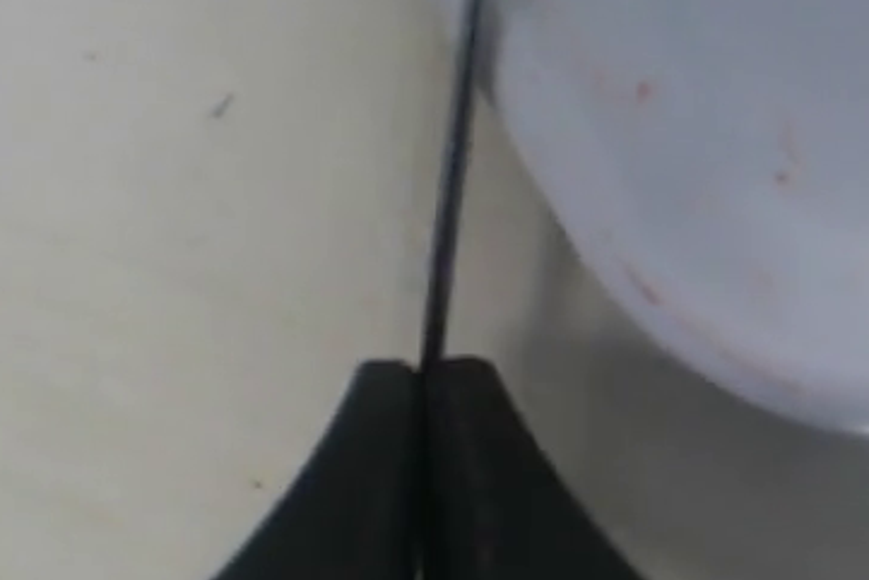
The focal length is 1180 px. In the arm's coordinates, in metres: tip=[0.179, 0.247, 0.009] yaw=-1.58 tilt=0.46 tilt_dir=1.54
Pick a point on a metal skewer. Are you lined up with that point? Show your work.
Metal skewer: at (453, 155)
Spot straight below the gripper: (484, 375)
Offset right in the image: about -0.005 m
Offset up in the image: about 0.025 m
Image right, in the arm's axes = (cos(yaw), sin(yaw)) = (cos(-1.58), sin(-1.58)) = (-0.009, -1.000)
Image up, in the arm's axes = (-sin(yaw), cos(yaw)) = (1.000, -0.009)
Move = offset right * image right + offset up * image up = -0.005 * (-0.009, -1.000) + 0.025 * (1.000, -0.009) = (0.025, 0.005) m
New position = tip + move = (0.179, 0.247) + (0.025, 0.005) = (0.204, 0.252) m
Length of the move = sqrt(0.025^2 + 0.005^2) = 0.025 m
Lined up (within 0.02 m)? 0.025 >= 0.02, so no
